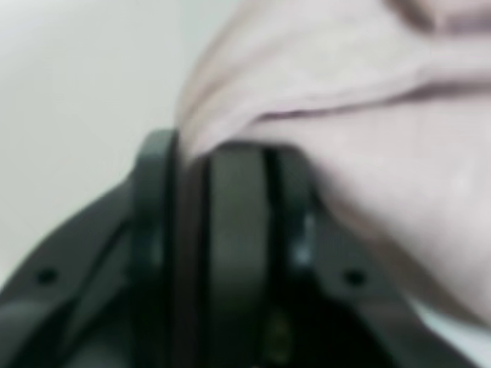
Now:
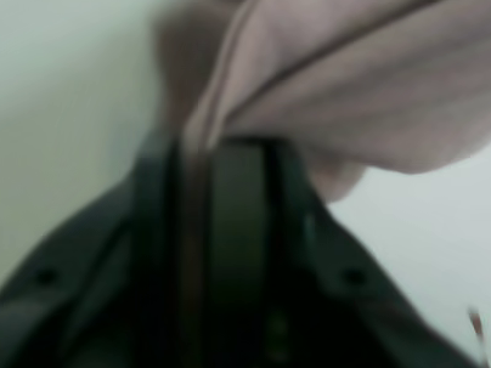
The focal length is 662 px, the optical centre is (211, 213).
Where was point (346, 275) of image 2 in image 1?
on the gripper
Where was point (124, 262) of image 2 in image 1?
on the gripper
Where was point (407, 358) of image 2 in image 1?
on the gripper
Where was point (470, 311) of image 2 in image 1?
out of view
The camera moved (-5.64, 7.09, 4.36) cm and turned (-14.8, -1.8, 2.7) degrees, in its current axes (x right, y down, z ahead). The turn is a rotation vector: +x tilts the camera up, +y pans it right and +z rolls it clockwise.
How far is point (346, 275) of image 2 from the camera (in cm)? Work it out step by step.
In image 1: it moves with the camera, so can't triangulate
Estimated depth: about 8.8 cm
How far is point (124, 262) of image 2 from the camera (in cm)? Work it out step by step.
In image 1: it moves with the camera, so can't triangulate
Estimated depth: about 9.2 cm
